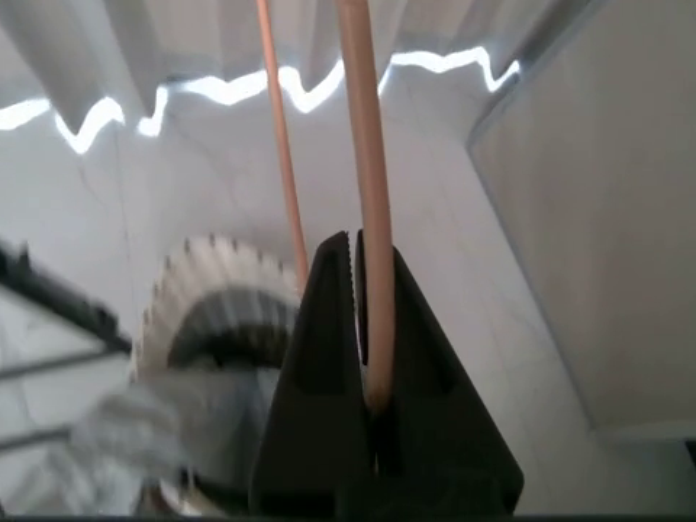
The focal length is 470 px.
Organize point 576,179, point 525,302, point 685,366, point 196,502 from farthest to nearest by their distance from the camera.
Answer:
point 525,302, point 576,179, point 685,366, point 196,502

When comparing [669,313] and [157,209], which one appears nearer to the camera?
[669,313]

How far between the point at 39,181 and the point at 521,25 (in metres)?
1.283

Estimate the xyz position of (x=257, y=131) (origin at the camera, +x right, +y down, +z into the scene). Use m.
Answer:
(-0.241, -0.344, 1.228)

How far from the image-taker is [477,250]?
48.18 inches

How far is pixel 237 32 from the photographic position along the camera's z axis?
1.068 meters

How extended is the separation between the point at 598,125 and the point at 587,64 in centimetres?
12.4

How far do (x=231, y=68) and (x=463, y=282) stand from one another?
794 mm

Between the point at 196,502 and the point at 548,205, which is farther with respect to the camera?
the point at 548,205

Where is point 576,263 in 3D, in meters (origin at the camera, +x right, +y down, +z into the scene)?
(0.500, 0.005, 1.065)

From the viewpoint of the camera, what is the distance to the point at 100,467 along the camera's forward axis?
0.451 m

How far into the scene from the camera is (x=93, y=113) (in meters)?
1.125

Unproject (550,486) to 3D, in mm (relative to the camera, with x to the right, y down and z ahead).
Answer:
(445, 498, 1060)

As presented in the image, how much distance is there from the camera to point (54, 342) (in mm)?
973

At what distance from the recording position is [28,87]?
1.062m

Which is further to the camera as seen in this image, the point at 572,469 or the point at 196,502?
the point at 572,469

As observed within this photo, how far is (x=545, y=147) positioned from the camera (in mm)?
1093

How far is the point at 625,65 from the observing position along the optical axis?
0.894 meters

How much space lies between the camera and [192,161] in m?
1.167

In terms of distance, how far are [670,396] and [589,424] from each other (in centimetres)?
23.0

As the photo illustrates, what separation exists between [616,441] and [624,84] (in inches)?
30.74

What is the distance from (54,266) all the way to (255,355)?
513 mm

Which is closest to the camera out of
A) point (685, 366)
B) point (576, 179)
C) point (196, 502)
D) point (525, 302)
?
point (196, 502)
